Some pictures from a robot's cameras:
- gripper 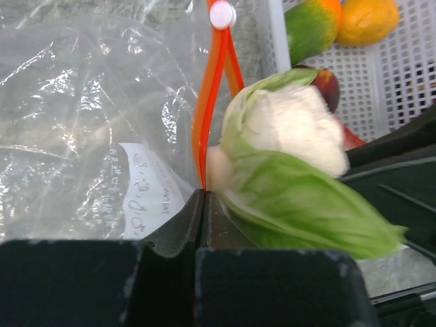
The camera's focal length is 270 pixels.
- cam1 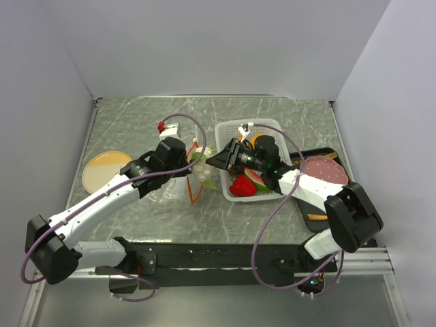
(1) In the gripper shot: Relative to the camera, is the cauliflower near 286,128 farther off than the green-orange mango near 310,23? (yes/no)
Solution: no
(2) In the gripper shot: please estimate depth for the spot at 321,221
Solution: ~0.107 meters
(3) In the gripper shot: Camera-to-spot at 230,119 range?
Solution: ~0.143 meters
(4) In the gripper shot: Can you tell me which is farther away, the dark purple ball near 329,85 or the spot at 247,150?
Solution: the dark purple ball near 329,85
